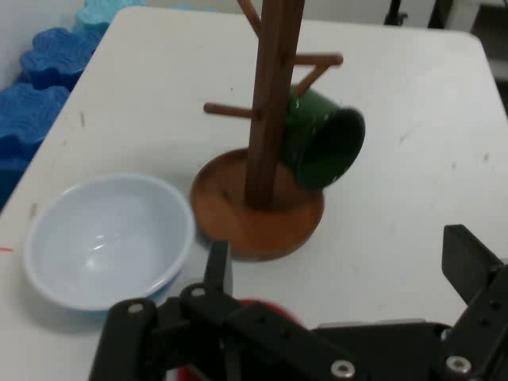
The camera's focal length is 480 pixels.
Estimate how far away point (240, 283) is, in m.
0.47
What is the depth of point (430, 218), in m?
0.54
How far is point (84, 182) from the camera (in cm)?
46.8
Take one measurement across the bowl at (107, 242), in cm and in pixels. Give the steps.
Actual size ~ 14.7 cm
Edges: (24, 265), (193, 221)
Apparent size = sqrt((193 - 24)**2 + (265 - 221)**2) = 175 px
